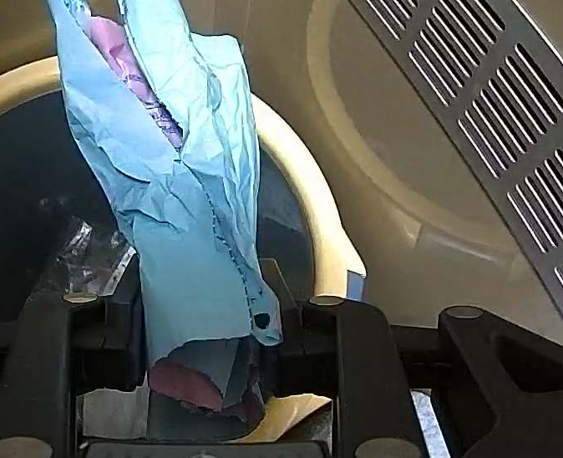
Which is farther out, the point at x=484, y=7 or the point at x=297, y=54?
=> the point at x=297, y=54
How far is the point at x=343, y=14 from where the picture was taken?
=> 33.2 cm
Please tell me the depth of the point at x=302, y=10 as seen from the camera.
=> 37.2 cm
